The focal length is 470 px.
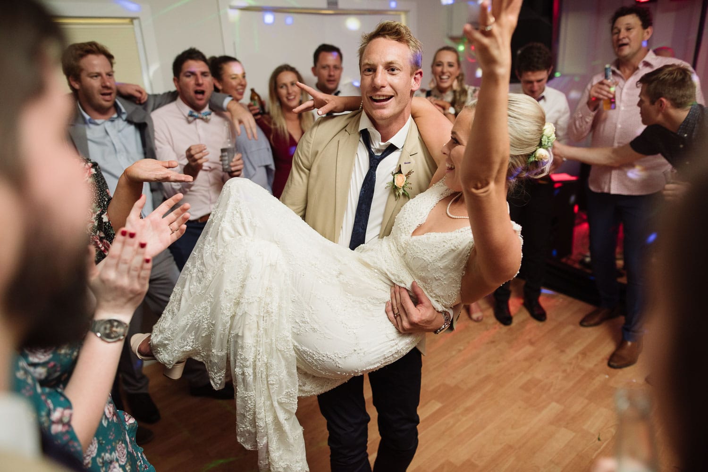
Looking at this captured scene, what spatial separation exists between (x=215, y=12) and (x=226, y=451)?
3.25 metres

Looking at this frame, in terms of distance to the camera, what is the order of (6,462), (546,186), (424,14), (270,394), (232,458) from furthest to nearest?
1. (424,14)
2. (546,186)
3. (232,458)
4. (270,394)
5. (6,462)

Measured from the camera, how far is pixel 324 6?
14.3ft

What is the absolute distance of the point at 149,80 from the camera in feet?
11.8

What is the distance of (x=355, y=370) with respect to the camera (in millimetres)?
1460

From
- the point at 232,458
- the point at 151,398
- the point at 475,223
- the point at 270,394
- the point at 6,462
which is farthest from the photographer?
the point at 151,398

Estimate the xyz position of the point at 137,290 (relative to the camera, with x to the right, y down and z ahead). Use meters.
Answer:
(-0.41, 0.10, 0.89)

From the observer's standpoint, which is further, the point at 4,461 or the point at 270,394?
the point at 270,394

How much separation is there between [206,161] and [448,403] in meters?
1.92

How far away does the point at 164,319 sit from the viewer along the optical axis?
1.49 metres

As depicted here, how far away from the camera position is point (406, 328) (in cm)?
149

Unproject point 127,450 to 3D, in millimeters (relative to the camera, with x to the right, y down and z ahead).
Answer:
(-502, 476, 1053)

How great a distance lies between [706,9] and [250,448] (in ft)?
13.4

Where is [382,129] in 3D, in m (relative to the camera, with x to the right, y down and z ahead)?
(0.11, -0.40, 1.80)

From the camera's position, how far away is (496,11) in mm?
870

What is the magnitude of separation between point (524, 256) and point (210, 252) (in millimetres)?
2734

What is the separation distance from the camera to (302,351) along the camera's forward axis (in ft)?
4.77

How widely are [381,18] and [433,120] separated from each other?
341 centimetres

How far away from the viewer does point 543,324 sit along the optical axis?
3402 mm

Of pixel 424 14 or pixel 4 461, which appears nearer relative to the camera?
pixel 4 461

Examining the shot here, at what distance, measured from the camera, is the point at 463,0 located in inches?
195

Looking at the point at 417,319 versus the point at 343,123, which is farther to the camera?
the point at 343,123

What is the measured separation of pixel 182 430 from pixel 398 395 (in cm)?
142
